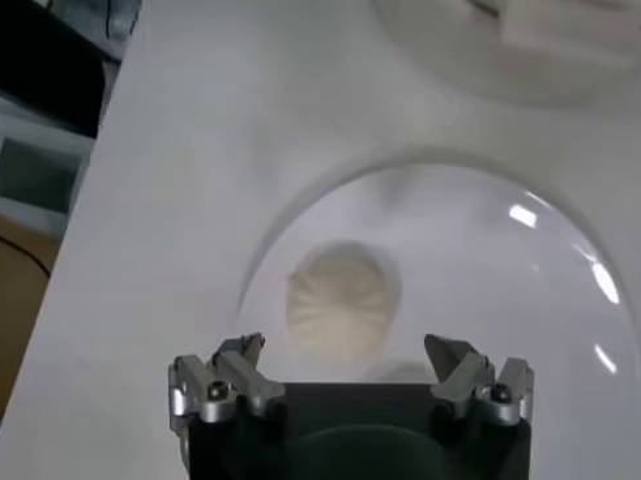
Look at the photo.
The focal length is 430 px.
**The plate at pixel (529, 326) is how far from the camera, in cm? A rough figure will do. Tell me briefly.**
Estimated at 35 cm.

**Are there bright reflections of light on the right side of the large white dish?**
Yes, there are bright reflections on its right side.

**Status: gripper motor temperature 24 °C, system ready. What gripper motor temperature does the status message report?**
24 °C

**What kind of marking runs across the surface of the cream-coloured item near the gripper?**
Ridges or pleats spreading from the centre

**how far is it the surface at (470, 235) to the surface at (41, 325)
(in cm) A rough figure will do. Tell me briefly.**
About 36 cm apart.

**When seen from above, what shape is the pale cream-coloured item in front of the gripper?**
It is round.

